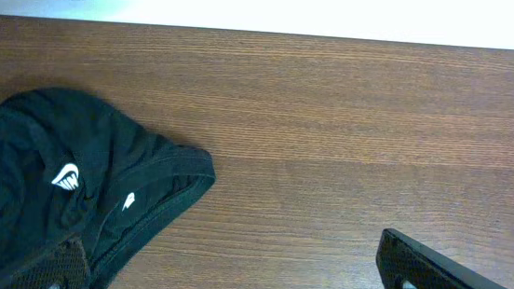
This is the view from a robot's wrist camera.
Prompt: need to line the fingers up with the black garment @ column 56, row 170, which way, left or right?
Response: left

Prompt: How far is the black garment @ column 56, row 170 in front of your fingers, counting only the direction they point?
Response: approximately 17.1 centimeters

